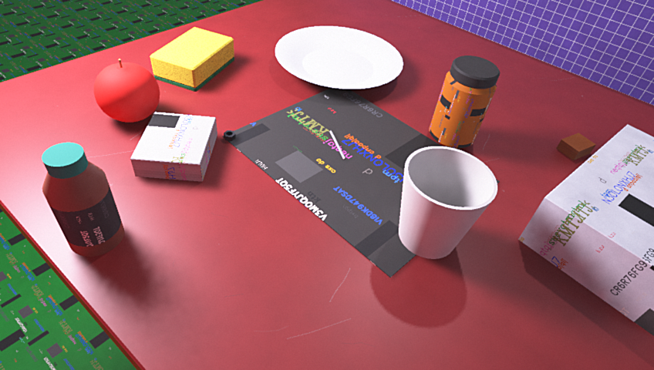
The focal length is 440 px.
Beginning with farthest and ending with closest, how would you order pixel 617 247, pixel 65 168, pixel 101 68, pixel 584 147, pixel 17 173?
1. pixel 101 68
2. pixel 584 147
3. pixel 17 173
4. pixel 617 247
5. pixel 65 168

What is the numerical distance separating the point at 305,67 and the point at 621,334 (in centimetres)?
52.4

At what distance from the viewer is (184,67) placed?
23.22 inches

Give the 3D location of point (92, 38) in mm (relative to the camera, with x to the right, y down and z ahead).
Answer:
(-1175, -735, 2182)

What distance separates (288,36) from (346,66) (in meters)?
0.11

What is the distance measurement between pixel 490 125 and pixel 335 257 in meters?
0.34

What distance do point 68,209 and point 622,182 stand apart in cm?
52.9

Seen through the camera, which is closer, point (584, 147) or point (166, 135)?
point (166, 135)

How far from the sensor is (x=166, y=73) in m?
0.61

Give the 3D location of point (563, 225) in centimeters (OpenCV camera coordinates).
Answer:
(22.9, 3.9, 42.2)

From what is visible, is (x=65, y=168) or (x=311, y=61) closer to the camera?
(x=65, y=168)

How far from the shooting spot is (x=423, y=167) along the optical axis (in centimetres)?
43.7

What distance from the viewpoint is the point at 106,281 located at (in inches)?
15.19

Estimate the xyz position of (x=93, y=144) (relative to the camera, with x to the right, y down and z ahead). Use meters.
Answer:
(-0.275, -0.048, 0.513)

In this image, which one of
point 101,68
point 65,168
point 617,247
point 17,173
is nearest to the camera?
point 65,168

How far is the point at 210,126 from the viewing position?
516mm

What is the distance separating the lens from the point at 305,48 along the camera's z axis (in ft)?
2.36

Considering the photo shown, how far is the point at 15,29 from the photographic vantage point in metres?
2.17

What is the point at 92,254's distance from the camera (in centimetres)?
40.2

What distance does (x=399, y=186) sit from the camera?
1.674ft

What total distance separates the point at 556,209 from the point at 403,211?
0.483 feet

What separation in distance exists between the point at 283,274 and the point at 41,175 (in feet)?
0.95

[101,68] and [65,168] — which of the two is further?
[101,68]
